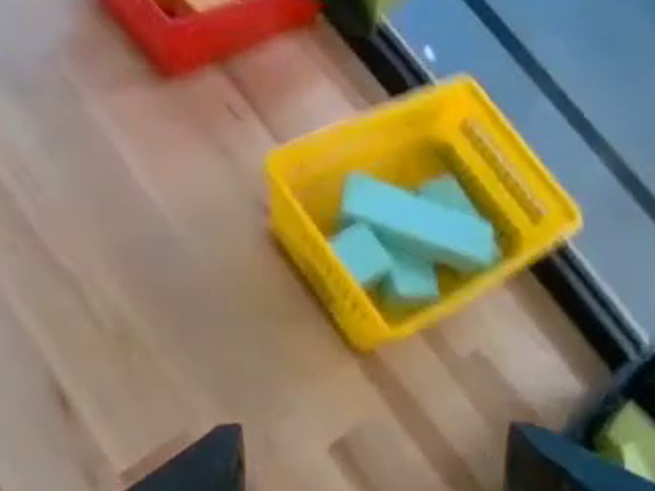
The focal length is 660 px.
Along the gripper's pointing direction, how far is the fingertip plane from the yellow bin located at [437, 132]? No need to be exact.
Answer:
13 inches
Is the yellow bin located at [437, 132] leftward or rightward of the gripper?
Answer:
Right
